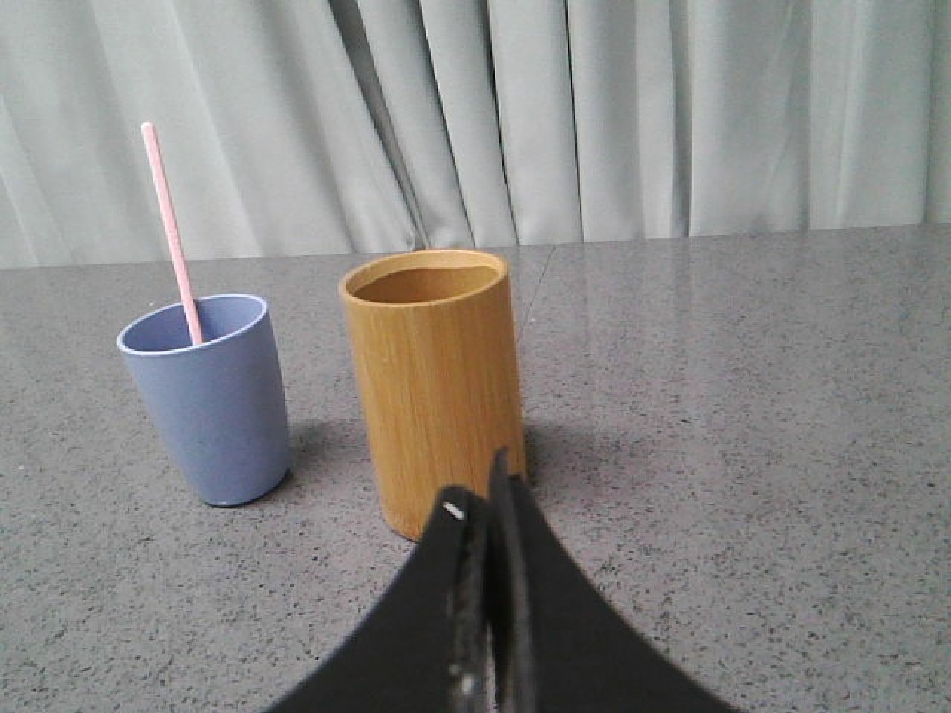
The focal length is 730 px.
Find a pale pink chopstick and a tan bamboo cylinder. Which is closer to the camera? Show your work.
Pale pink chopstick: at (150, 137), depth ≈ 42.5 cm
Tan bamboo cylinder: at (431, 326), depth ≈ 31.8 cm
Comparison: 31.8 < 42.5
Closer to the camera: tan bamboo cylinder
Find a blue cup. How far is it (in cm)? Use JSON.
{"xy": [213, 394], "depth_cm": 38.0}
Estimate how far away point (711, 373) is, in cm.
49.2
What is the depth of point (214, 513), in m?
0.42
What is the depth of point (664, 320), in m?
0.58
